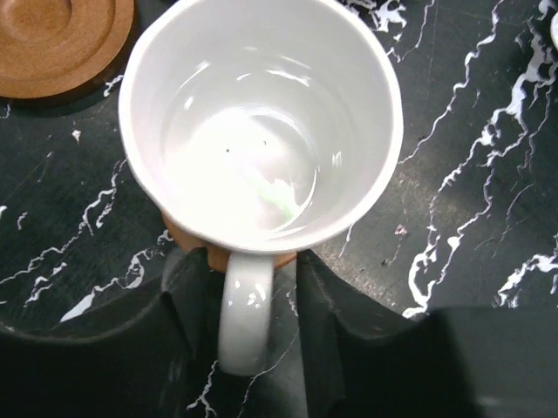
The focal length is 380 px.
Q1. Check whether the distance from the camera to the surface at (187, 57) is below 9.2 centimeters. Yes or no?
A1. No

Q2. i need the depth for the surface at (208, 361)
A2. Maybe 0.190 meters.

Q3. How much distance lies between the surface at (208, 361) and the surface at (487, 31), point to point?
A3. 0.264 meters

